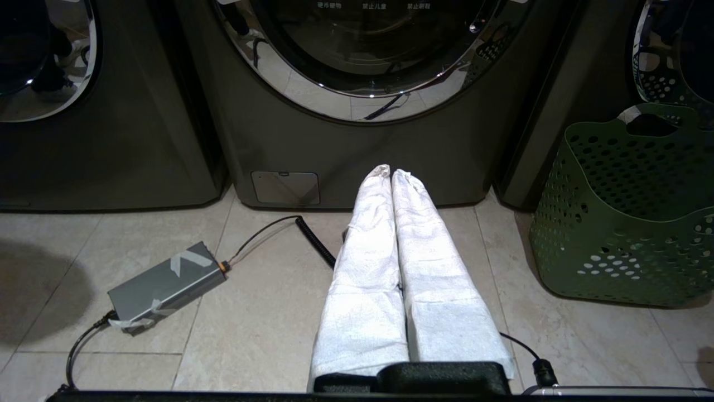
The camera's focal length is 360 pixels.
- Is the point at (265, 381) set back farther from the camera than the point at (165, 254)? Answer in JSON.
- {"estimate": false}
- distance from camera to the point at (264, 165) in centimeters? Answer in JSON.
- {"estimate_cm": 84.6}
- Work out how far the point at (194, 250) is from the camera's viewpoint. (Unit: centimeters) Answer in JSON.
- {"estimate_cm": 81.8}
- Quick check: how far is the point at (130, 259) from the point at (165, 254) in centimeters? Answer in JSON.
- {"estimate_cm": 8.0}
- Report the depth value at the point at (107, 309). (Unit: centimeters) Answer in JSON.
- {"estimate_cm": 77.9}
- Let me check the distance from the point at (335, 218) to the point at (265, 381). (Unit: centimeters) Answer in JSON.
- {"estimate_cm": 41.9}
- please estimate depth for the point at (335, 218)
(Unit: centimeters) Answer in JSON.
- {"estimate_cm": 95.9}
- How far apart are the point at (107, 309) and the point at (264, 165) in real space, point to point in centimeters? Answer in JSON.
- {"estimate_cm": 45.8}
